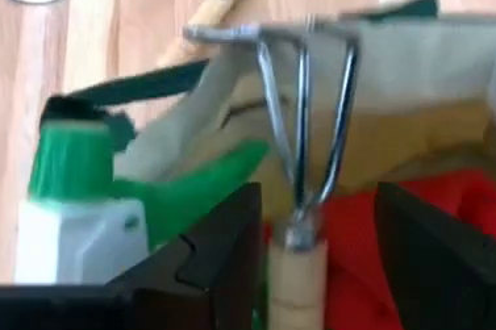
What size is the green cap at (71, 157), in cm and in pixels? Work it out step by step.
Real size ≈ 1.7 cm
Edges: (71, 121), (71, 201)
Apparent size = 201 − 121 = 80 px
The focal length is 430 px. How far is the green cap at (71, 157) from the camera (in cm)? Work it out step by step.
Depth = focal length × real size ÷ apparent size = 430 × 1.7 ÷ 80 = 9.1 cm
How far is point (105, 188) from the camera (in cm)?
9.4
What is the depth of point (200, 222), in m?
0.080
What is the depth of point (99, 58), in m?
0.320
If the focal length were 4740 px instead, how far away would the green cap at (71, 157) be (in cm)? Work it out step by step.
Depth = focal length × real size ÷ apparent size = 4740 × 1.7 ÷ 80 = 100.7 cm
